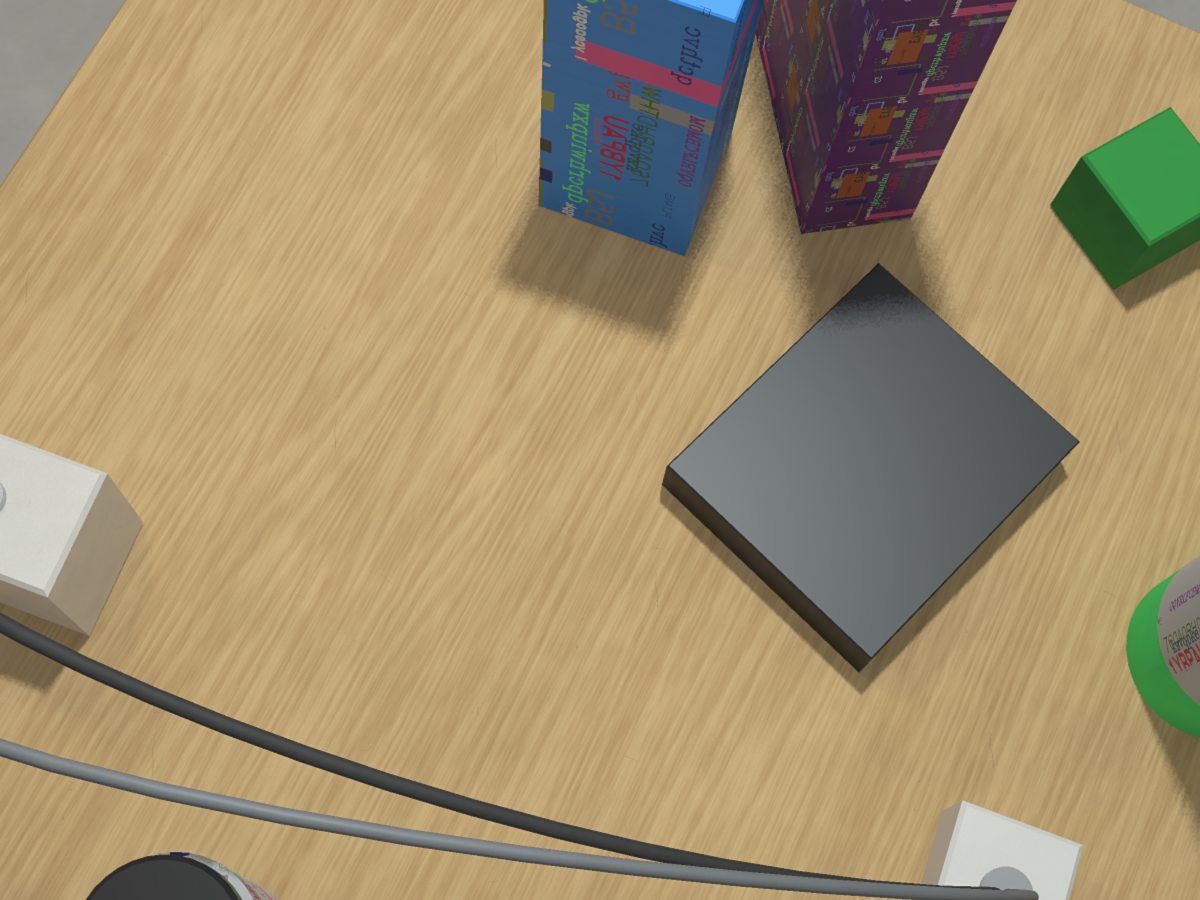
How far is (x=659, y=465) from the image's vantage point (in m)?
0.783

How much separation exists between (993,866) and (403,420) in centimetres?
31.9

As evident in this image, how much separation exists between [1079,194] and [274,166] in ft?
1.239

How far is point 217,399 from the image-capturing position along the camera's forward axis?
0.784 metres

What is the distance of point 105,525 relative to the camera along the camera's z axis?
715mm

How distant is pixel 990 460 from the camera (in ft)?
2.494

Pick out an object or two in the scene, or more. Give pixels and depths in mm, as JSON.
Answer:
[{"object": "block", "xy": [1135, 198], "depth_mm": 779}]

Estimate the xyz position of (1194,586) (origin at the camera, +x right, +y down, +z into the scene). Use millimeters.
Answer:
(238, 55, 693)

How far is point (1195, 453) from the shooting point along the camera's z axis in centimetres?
79.7

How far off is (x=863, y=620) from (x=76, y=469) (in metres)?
0.330

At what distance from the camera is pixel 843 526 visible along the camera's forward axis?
74.8 cm

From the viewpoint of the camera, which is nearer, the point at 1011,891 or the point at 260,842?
the point at 1011,891

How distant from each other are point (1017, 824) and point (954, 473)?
15.3cm

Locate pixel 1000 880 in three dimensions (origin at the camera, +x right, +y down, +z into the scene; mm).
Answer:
(159, 171, 688)

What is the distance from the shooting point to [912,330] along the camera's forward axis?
2.554 ft

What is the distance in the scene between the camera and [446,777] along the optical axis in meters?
0.735

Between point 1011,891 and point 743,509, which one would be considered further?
point 743,509

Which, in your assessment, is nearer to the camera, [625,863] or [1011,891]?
[625,863]
